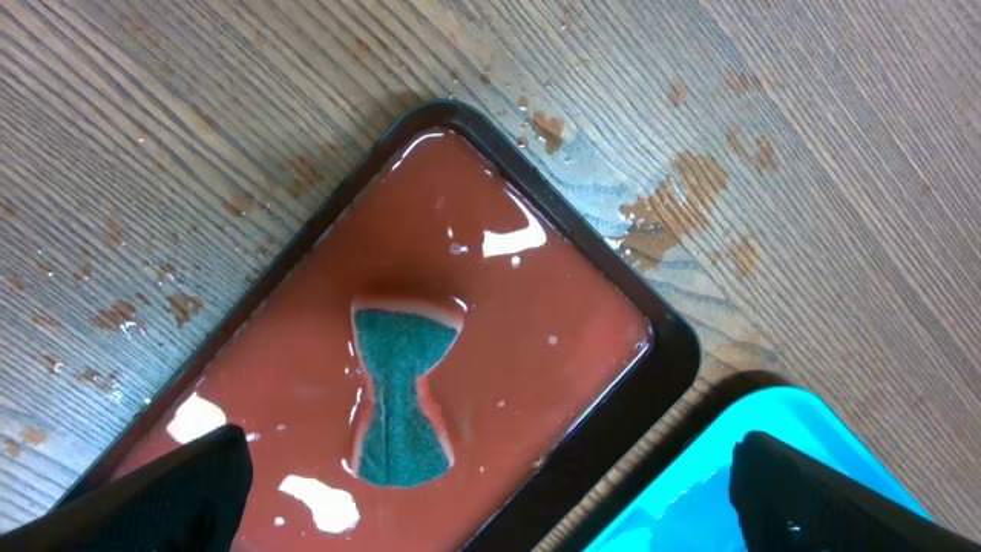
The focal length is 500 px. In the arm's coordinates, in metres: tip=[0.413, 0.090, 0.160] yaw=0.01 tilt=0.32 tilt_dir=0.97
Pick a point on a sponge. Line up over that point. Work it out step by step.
Sponge: at (406, 330)
Going straight down, the gripper lands at: (430, 281)
Gap right in the image ≈ -0.013 m
Gap up in the image ≈ -0.017 m
Image right, in the arm's axes = (cos(yaw), sin(yaw)) = (cos(0.01), sin(0.01)) = (1.000, 0.010)
Image up, in the arm's axes = (-sin(yaw), cos(yaw)) = (-0.010, 1.000)
Move = gap right × image right + gap up × image up = -0.013 × (1.000, 0.010) + (-0.017) × (-0.010, 1.000) = (-0.013, -0.017) m
New position = tip + move = (0.413, 0.090) + (-0.013, -0.017) = (0.400, 0.073) m
Distance to move = √((-0.013)² + (-0.017)²) = 0.021 m
Lined up to begin with (within 0.02 m)? 0.021 ≥ 0.02, so no
